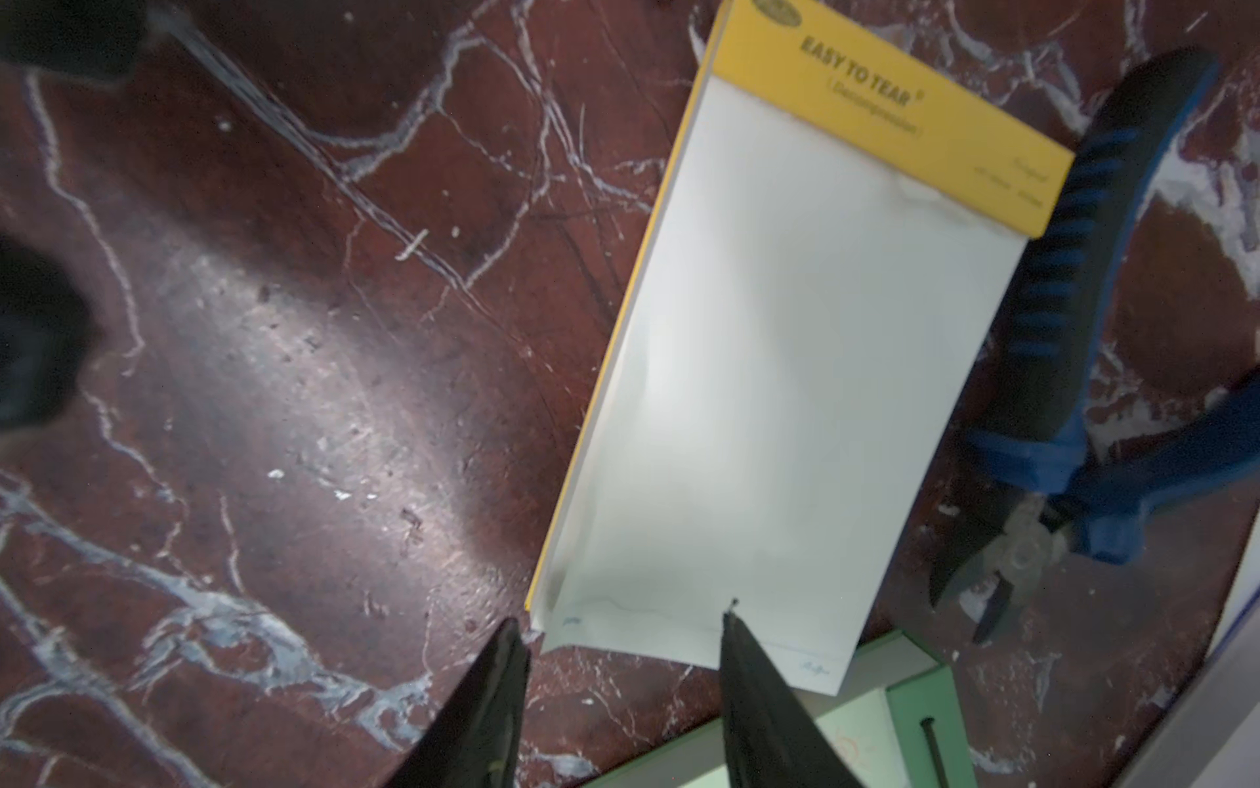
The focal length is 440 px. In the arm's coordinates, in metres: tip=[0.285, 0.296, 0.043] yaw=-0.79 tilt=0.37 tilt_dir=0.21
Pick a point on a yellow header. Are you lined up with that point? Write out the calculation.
Yellow header: pixel (798, 56)
Going straight down, the gripper lands at: (609, 595)
Error right in the picture: about 0.039 m
Error up in the picture: about 0.116 m
Picture right, in the arm's axes = (cos(yaw), sin(yaw)) = (cos(-0.79), sin(-0.79)) = (0.704, -0.710)
Picture up, in the arm's axes = (-sin(yaw), cos(yaw)) = (0.710, 0.704)
Move = error right * picture right + error up * picture up = 0.039 * (0.704, -0.710) + 0.116 * (0.710, 0.704) = (0.110, 0.054) m
Target = tip + move = (0.285, 0.296) + (0.110, 0.054) = (0.395, 0.350) m
Length of the move = sqrt(0.110^2 + 0.054^2) = 0.123 m
Lined up (within 0.02 m)? 0.123 >= 0.02, so no
